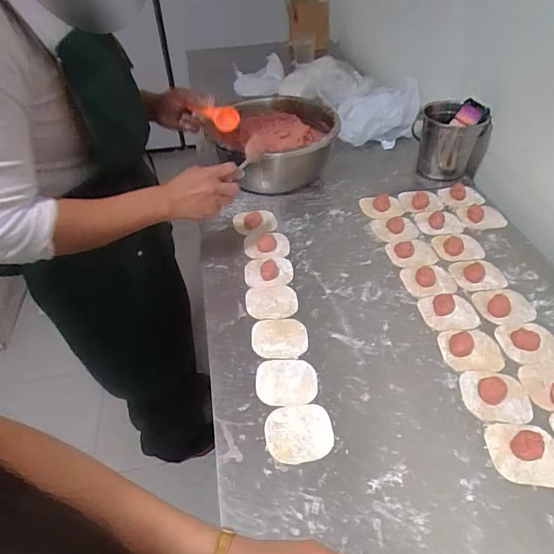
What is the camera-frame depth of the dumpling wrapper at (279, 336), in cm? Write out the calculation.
Edges: (251, 339), (308, 339)
Actual size across the view ≈ 8.8 cm
Size in the image = 308 - 251 = 57 px
Focal length ≈ 430 px
Distance = focal length · actual size / size in the image = 430 · 8.8 / 57 = 66.4 cm
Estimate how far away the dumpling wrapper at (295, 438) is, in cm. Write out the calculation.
Edges: (264, 434), (334, 434)
Actual size across the view ≈ 8.9 cm
Size in the image = 334 - 264 = 70 px
Distance = focal length · actual size / size in the image = 430 · 8.9 / 70 = 54.7 cm
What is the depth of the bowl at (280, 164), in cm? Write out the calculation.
Edges: (213, 141), (333, 141)
Actual size across the view ≈ 27.1 cm
Size in the image = 333 - 213 = 120 px
Distance = focal length · actual size / size in the image = 430 · 27.1 / 120 = 97.1 cm
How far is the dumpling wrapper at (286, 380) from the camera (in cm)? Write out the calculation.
Edges: (255, 383), (317, 383)
Actual size across the view ≈ 8.7 cm
Size in the image = 317 - 255 = 62 px
Distance = focal length · actual size / size in the image = 430 · 8.7 / 62 = 60.3 cm
